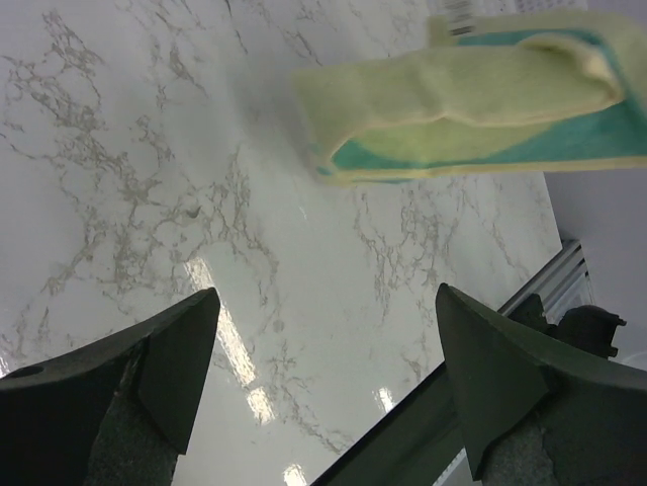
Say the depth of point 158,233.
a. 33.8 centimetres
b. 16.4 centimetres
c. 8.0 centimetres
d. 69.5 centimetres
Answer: a
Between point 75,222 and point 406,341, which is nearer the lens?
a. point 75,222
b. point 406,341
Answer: a
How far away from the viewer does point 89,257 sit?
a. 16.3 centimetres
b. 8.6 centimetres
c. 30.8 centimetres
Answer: c
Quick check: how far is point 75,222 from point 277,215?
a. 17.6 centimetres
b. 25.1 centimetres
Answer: a
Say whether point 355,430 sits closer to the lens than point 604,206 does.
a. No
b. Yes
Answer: b
